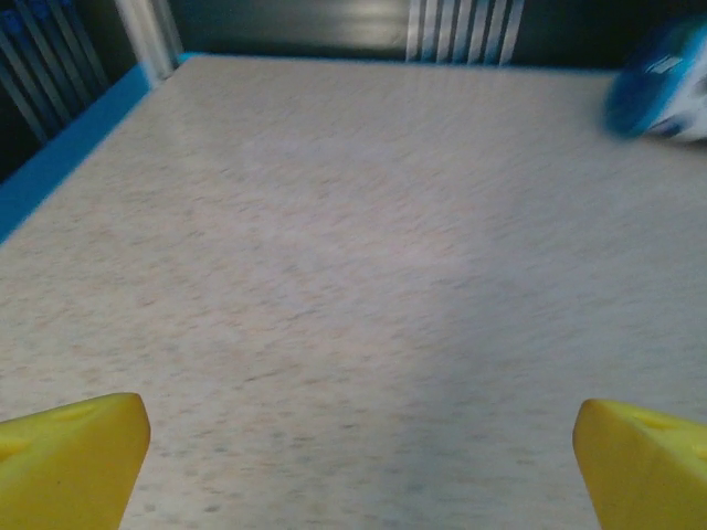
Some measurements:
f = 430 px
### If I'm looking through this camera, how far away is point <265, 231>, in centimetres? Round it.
31

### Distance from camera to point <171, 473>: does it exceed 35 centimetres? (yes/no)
No

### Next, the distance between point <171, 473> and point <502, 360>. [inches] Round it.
7

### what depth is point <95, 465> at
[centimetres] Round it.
8

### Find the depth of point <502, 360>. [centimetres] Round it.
24

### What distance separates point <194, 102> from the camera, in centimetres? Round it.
45

